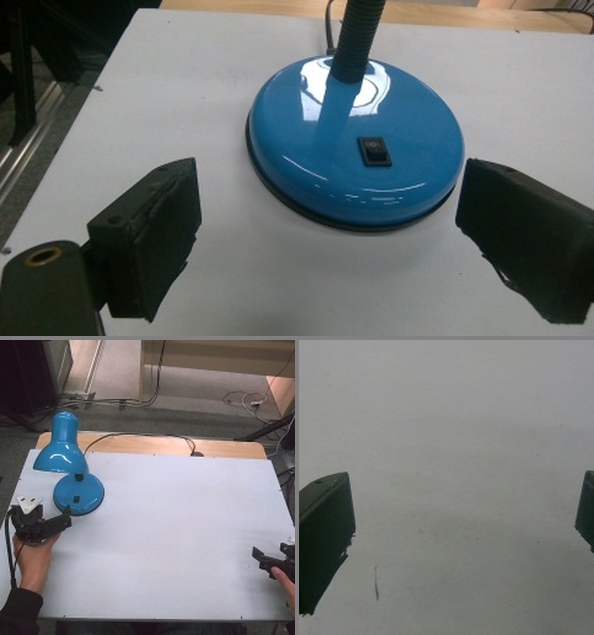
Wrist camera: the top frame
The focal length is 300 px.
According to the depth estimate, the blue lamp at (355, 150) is 7 inches from the camera.
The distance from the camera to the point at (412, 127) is 8 inches.
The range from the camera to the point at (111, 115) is 8 inches.
